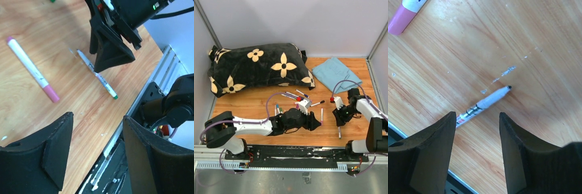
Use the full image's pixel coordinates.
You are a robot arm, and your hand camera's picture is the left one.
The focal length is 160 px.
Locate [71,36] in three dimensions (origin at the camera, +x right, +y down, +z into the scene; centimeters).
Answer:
(-5.2, -12.2, 32.2)

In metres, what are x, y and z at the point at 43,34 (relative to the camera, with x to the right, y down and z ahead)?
(-0.097, -0.113, 0.287)

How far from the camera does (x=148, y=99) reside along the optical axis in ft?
1.316

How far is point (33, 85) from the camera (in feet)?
0.833

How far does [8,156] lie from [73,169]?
0.234 m

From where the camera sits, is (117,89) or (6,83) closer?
(6,83)

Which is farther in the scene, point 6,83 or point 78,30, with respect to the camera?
point 78,30

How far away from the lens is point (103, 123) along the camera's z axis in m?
0.313

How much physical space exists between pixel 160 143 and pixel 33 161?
0.061m

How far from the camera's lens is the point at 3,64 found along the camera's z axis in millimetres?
237

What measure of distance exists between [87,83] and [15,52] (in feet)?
0.446

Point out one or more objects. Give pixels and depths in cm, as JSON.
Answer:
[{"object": "pink cap", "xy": [51, 94], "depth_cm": 25.9}]

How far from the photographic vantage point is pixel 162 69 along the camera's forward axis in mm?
492

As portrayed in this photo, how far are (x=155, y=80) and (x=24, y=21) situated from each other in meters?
0.357

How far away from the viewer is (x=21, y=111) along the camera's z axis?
23.4 centimetres

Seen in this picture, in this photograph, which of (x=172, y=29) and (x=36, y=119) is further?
(x=172, y=29)

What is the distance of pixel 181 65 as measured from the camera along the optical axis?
0.572 metres

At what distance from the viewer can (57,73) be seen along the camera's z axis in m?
0.283
